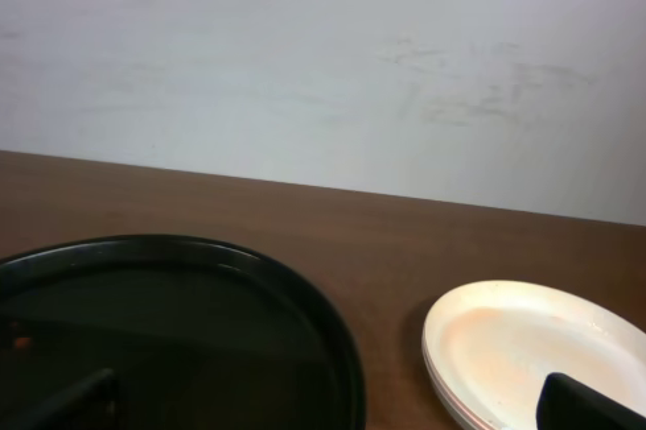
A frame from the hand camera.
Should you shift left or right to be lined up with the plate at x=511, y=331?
Should be right.
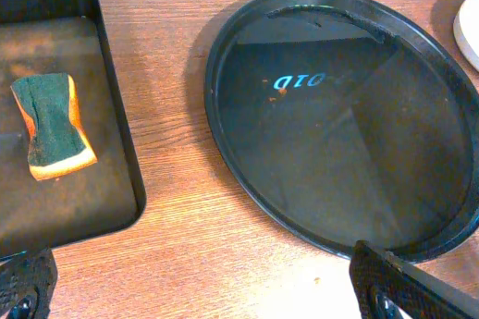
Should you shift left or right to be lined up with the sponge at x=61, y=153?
Should be left.
